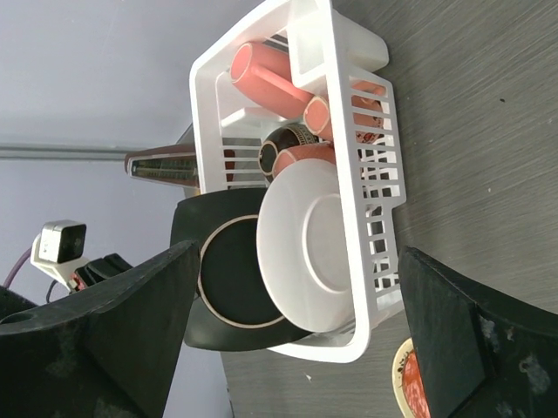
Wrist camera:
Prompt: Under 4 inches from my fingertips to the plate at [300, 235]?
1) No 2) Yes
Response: 1) No

